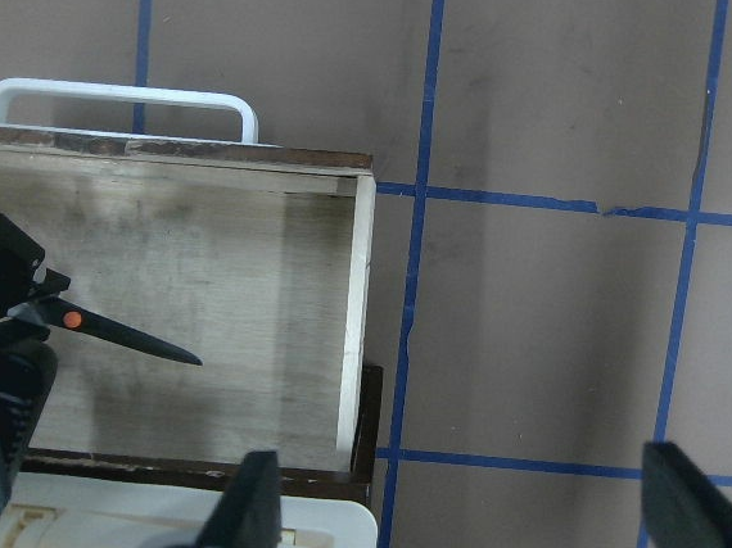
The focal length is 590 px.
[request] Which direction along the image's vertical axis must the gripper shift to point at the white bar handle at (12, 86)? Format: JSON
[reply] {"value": "up"}
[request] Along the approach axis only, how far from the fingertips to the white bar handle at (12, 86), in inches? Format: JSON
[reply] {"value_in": 8.8}
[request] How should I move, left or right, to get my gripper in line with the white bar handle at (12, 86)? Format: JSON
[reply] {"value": "left"}
